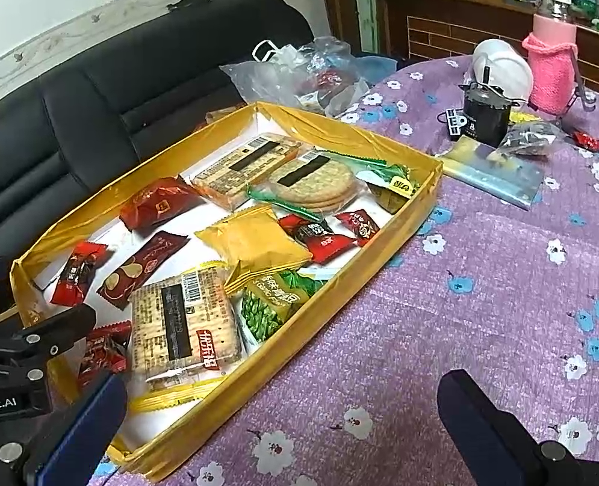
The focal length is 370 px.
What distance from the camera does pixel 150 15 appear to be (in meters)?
1.087

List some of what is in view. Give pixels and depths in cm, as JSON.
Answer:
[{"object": "pink bottle", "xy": [552, 62], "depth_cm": 38.2}, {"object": "white bowl", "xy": [498, 65], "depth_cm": 41.1}, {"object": "cracker pack", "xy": [185, 326], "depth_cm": 21.9}, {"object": "yellow-rimmed tray", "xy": [347, 290], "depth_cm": 23.2}, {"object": "flat packet", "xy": [498, 173], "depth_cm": 33.2}]

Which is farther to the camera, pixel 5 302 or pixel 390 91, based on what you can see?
pixel 5 302

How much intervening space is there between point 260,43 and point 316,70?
0.864 feet

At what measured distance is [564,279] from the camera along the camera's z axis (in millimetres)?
238

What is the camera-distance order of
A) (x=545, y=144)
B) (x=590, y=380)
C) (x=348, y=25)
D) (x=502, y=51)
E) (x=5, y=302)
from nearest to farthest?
(x=590, y=380)
(x=545, y=144)
(x=502, y=51)
(x=5, y=302)
(x=348, y=25)

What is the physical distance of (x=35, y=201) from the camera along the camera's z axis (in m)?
0.825

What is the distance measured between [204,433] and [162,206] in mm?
207

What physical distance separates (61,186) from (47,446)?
3.361ft

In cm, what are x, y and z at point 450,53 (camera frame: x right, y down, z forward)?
(54.3, -68.4, 113.0)

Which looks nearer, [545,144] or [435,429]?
[435,429]

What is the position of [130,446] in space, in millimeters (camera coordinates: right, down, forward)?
(-99, 119, 179)

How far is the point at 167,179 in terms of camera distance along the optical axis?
328 millimetres

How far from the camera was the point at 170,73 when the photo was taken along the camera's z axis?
102.0 cm

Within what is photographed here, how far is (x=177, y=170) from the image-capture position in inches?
14.28

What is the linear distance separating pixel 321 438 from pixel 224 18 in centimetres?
131.0

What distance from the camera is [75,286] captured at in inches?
10.53

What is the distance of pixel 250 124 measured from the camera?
40.8 cm
